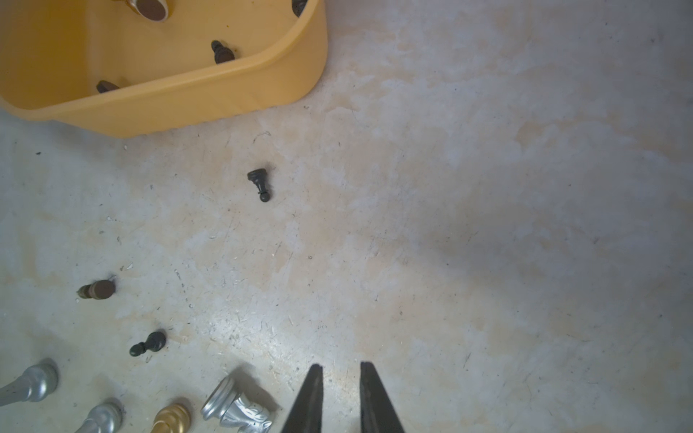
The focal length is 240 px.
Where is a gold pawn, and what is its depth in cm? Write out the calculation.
Pixel: (171, 418)
Endpoints: (155, 418), (190, 418)
Apparent size = 190 - 155 = 35 px
True size ≈ 2.7 cm
Distance = focal length · true size / apparent size = 240 · 2.7 / 35 = 18.5 cm
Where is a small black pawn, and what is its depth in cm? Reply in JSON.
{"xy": [155, 341], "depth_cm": 20.6}
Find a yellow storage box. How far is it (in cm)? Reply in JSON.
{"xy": [70, 44], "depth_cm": 20.7}
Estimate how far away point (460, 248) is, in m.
0.177
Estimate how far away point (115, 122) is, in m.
0.181
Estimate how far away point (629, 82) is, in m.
0.164
